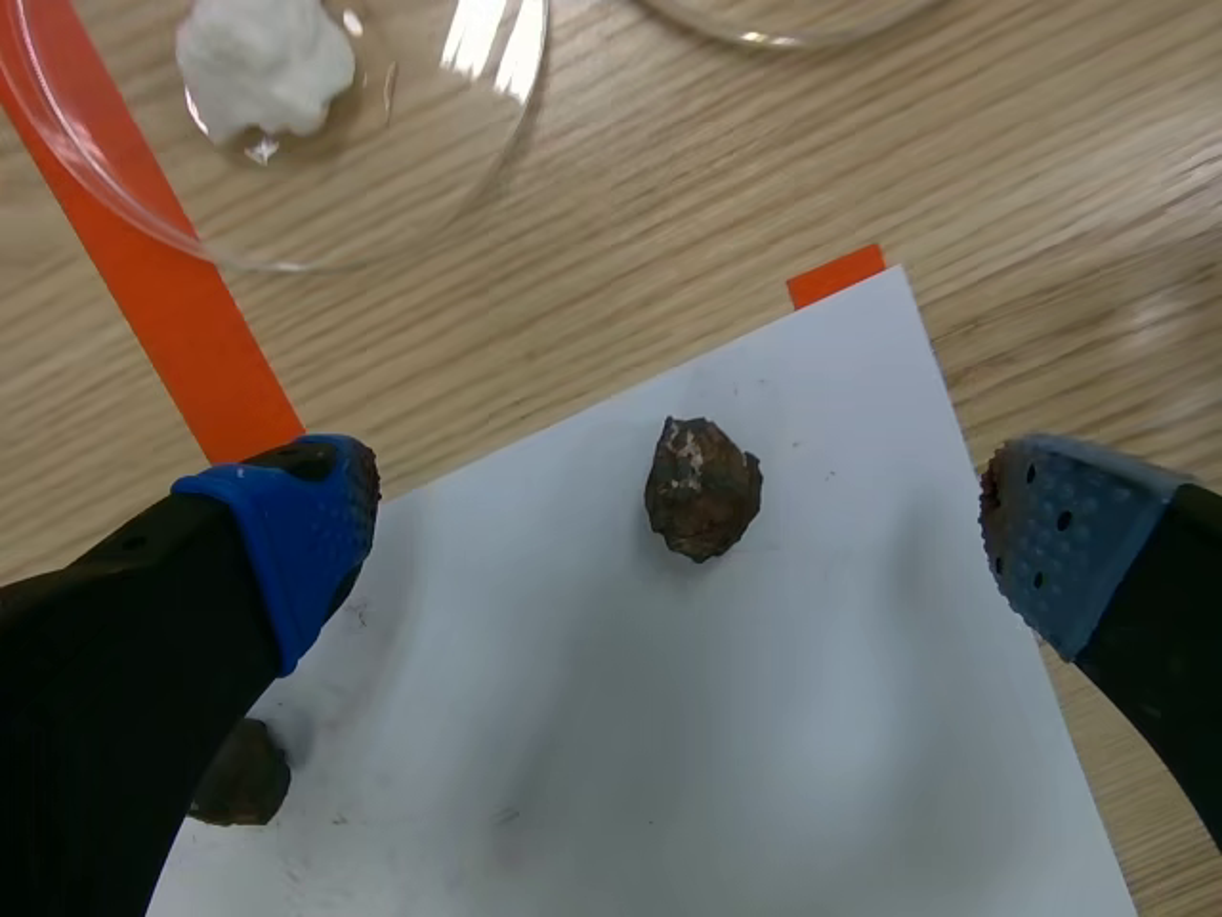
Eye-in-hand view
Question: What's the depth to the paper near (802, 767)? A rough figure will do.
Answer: ~16 cm

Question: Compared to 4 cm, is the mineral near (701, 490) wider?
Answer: no

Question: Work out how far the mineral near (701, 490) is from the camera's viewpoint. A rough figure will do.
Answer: ~13 cm

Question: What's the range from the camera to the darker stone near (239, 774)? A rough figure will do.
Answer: ~15 cm

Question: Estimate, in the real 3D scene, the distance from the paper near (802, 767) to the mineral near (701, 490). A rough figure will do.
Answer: ~8 cm

